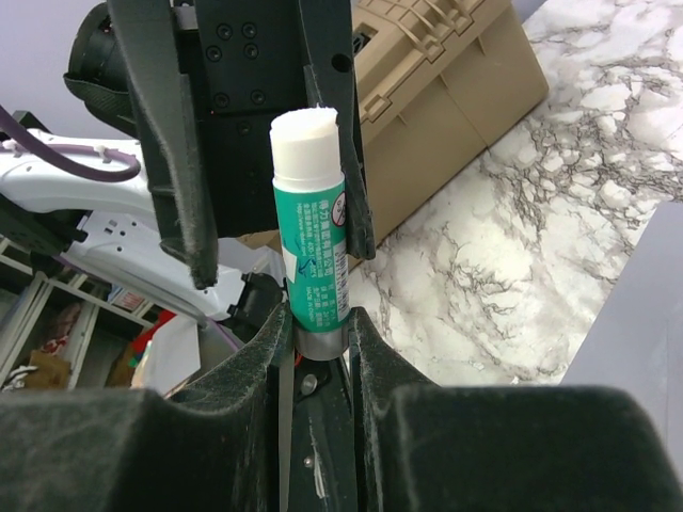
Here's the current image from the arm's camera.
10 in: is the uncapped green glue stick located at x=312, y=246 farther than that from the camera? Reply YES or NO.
NO.

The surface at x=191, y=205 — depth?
4.5 in.

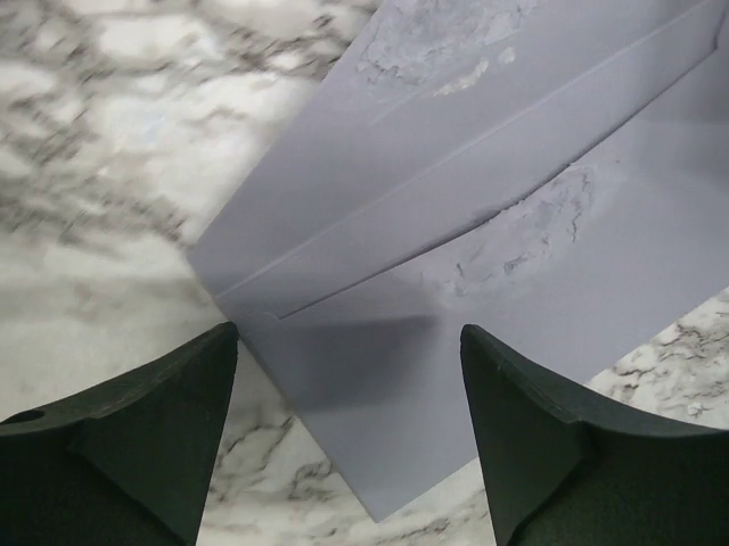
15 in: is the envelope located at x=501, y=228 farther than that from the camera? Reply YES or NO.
NO.

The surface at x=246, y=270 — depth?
5.9 in.

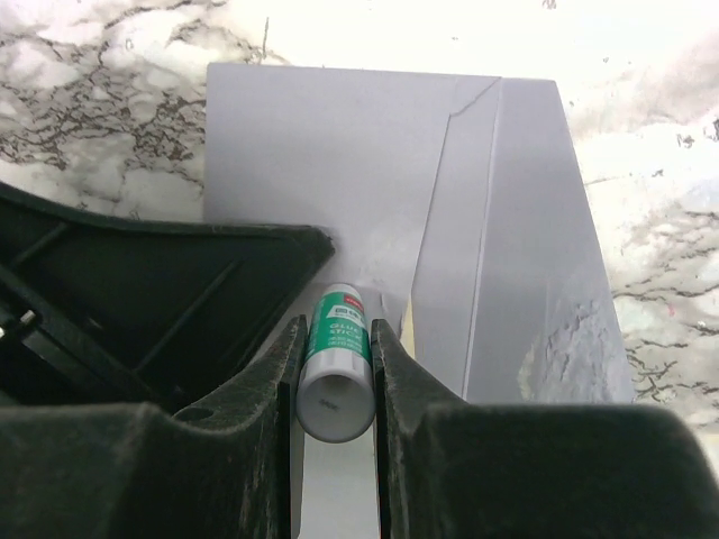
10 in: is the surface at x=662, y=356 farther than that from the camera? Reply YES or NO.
NO.

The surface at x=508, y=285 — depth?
6.7 in.

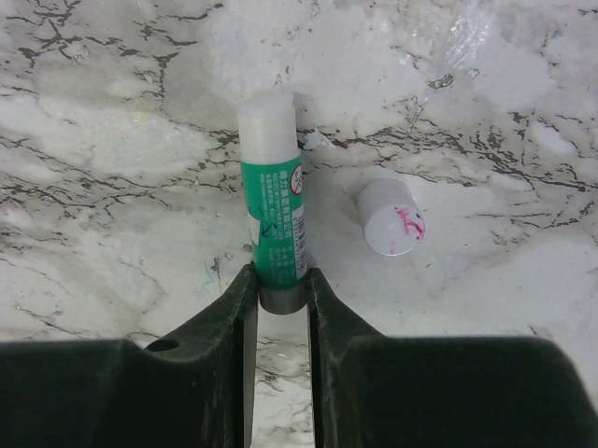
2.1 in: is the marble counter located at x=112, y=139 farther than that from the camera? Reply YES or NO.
YES.

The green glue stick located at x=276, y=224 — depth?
4.7 in.

